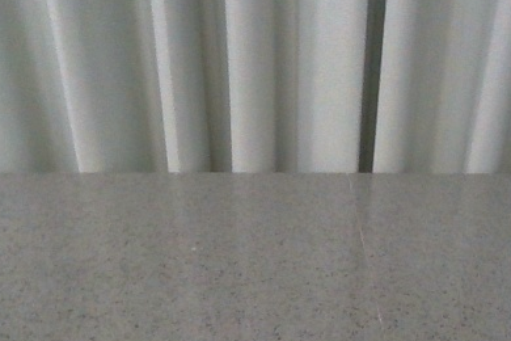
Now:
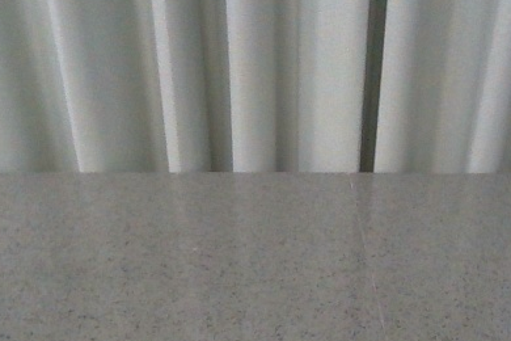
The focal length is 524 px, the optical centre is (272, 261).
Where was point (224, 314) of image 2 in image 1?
[223, 313]
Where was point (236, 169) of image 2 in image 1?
[235, 170]
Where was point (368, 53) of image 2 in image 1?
[367, 53]
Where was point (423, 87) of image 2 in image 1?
[422, 87]
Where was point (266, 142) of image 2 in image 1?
[265, 142]
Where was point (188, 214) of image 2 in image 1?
[187, 214]
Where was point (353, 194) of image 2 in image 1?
[352, 194]
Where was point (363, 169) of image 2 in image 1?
[362, 169]
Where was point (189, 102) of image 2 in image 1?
[188, 103]
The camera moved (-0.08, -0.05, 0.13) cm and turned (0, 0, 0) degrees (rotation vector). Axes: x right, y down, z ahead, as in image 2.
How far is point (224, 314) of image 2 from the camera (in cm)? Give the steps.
Match in image 1: (223, 313)
Lens distortion: small
Corrected for the turn = (223, 313) rotated by (0, 0, 0) degrees = (223, 313)
Parallax in x = 223 - 224 = -1 px, too small to triangulate
Depth by eye ≈ 39.5 cm
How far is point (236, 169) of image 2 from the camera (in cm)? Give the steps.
Match in image 1: (235, 170)
Lens distortion: small
Corrected for the turn = (235, 170) rotated by (0, 0, 0) degrees = (235, 170)
Parallax in x = 235 - 236 = -1 px, too small to triangulate
Depth by eye ≈ 68.4 cm
